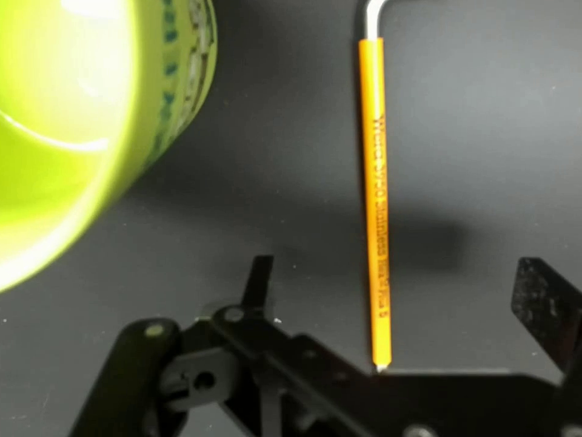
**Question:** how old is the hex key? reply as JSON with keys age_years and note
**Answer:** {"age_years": null, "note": "can't tell age from a photo"}

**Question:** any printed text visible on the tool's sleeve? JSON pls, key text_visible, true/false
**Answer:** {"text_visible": true}

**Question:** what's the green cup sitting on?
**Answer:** the dark grey surface

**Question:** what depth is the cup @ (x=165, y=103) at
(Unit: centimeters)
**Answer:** approximately 7.6 cm

